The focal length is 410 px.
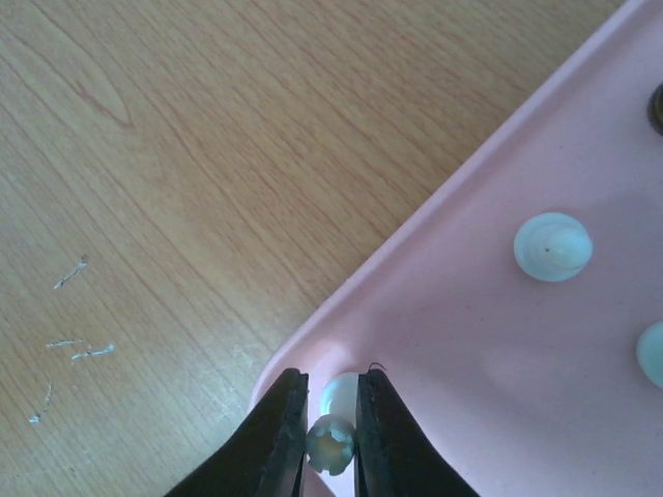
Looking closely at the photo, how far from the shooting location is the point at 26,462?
0.157 meters

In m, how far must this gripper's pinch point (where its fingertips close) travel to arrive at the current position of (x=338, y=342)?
0.018

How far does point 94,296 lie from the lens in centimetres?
14.5

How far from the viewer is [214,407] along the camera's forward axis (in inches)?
5.09

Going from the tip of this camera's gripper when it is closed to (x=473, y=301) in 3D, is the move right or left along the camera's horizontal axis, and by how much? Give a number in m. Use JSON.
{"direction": "right", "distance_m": 0.034}

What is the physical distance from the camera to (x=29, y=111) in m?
0.154

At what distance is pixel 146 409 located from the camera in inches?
5.44

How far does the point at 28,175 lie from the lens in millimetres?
154

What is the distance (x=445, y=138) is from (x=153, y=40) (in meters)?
0.103

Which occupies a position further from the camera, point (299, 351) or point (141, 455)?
point (141, 455)

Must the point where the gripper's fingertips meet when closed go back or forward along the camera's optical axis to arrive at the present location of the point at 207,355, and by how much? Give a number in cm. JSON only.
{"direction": "forward", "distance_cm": 3.5}

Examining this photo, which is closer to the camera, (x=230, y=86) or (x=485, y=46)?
(x=485, y=46)

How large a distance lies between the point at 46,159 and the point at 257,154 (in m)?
0.090

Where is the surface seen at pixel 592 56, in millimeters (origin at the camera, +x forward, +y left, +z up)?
(86, -55, 41)

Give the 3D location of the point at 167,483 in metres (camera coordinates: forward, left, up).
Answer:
(0.136, 0.056, -0.080)

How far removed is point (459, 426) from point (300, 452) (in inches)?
1.78

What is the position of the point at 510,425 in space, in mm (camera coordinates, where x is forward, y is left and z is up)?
(99, -44, -44)

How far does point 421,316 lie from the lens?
0.347 ft

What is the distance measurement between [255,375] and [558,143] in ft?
0.342

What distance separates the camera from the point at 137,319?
0.455ft

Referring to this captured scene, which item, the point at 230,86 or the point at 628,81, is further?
the point at 230,86

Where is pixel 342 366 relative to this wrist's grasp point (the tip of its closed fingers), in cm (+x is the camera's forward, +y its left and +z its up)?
(1.7, -0.2, 0.1)

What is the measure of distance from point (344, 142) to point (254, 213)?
1.36 inches

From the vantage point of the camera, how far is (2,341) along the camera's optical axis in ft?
0.525

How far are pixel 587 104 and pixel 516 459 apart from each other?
8.6 centimetres
